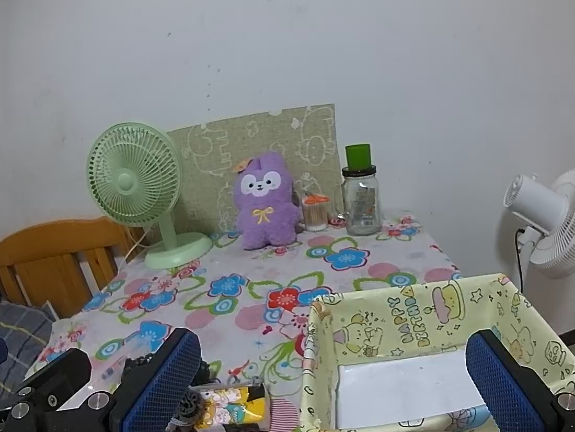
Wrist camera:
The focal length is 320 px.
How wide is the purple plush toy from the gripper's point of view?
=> 12.4 cm or so.
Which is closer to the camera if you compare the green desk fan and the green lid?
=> The green desk fan is nearer the lens.
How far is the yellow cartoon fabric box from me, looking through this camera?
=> About 30.1 cm from the camera.
